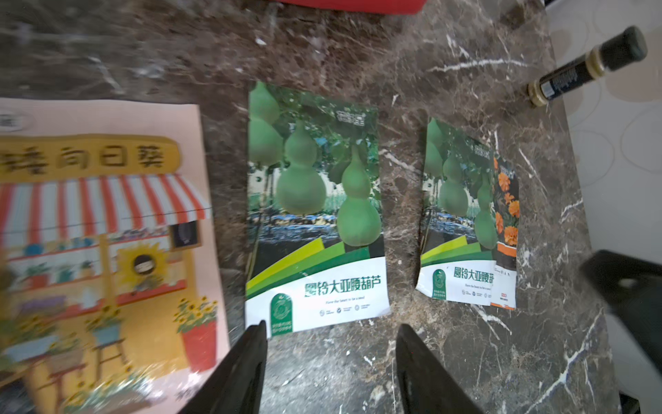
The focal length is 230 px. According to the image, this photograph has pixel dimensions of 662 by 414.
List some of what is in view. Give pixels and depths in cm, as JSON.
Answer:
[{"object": "green-gourd packets", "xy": [314, 200], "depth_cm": 18.6}]

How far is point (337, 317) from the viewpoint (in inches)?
7.11

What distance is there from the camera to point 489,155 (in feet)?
0.927

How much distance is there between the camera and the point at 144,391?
0.127 m

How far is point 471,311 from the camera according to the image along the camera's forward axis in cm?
25.0

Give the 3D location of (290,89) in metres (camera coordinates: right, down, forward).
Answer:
(-0.031, -0.090, 0.190)

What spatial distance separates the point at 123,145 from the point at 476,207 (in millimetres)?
309

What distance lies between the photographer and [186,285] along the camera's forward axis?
5.61 inches

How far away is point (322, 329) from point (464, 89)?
0.312 metres

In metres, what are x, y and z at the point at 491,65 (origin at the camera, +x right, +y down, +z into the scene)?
(0.233, -0.188, 0.329)

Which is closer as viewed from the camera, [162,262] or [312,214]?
[162,262]

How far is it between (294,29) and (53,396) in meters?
0.266

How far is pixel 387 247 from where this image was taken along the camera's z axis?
0.701ft

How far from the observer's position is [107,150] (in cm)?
13.4

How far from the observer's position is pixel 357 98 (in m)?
0.219

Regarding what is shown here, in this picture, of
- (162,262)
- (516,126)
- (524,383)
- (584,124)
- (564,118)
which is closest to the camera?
(162,262)

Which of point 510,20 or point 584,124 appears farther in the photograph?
point 584,124

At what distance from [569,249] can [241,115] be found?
1.622 feet
